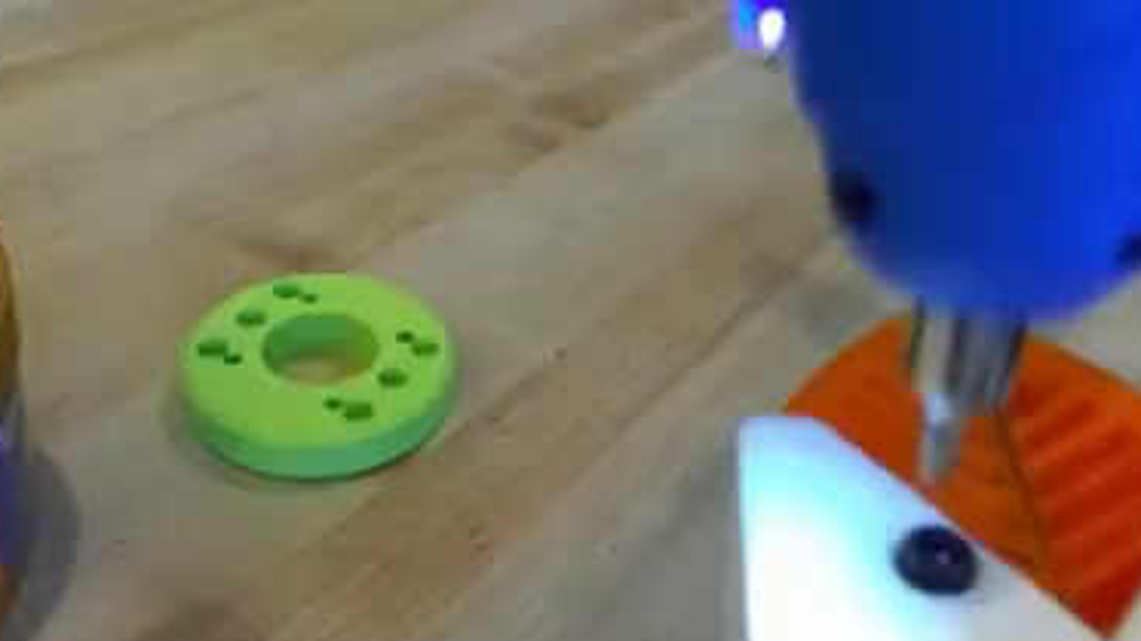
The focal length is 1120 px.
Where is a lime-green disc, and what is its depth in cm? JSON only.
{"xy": [317, 360], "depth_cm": 39.6}
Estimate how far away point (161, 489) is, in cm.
34.7
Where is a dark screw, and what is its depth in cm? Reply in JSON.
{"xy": [924, 568], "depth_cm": 11.0}
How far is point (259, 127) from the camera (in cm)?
52.2
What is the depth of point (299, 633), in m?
0.315
